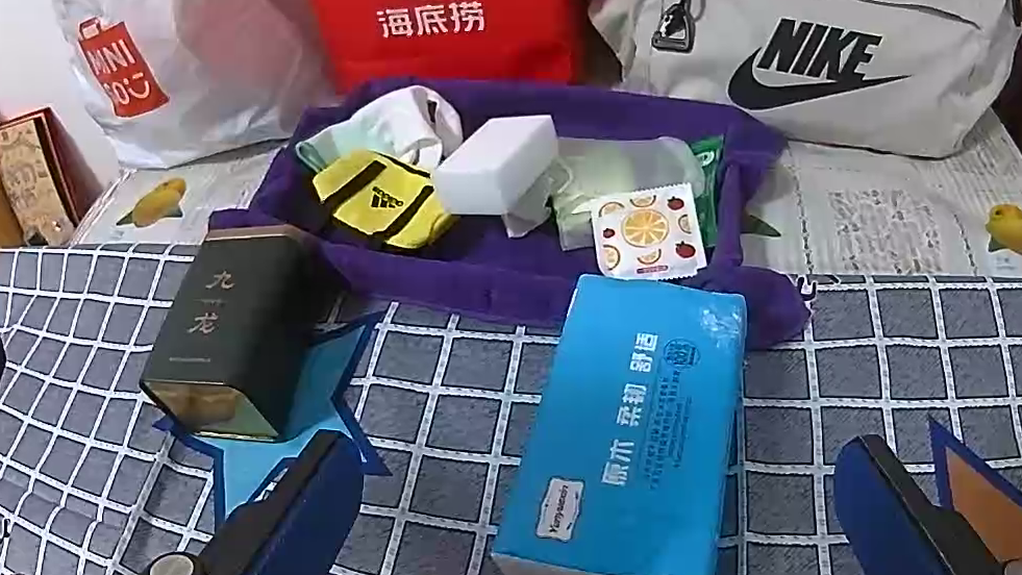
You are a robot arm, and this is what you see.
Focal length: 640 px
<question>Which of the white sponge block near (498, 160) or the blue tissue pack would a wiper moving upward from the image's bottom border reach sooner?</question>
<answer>The blue tissue pack.</answer>
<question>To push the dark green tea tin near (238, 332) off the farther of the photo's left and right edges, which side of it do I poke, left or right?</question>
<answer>Left.</answer>
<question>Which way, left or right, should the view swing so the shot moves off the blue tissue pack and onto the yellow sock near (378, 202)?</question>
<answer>Left.</answer>
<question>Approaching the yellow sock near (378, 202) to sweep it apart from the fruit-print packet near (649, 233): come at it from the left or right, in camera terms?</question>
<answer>Right.</answer>
